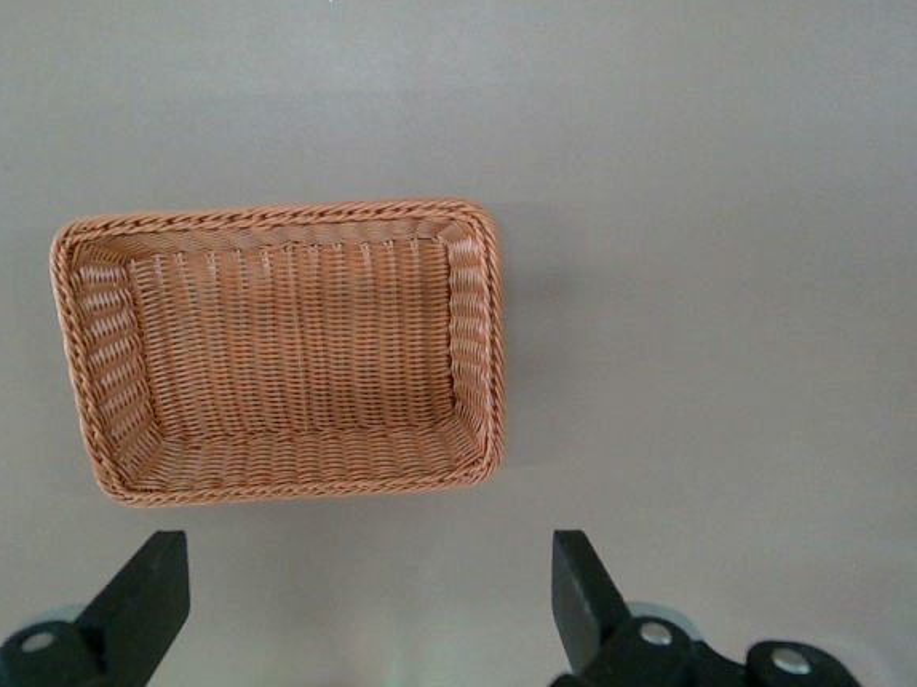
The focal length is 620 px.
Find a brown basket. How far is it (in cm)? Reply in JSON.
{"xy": [301, 350], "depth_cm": 55.2}
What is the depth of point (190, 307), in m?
0.539
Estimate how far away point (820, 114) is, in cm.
52.4
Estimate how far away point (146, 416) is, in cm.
55.1
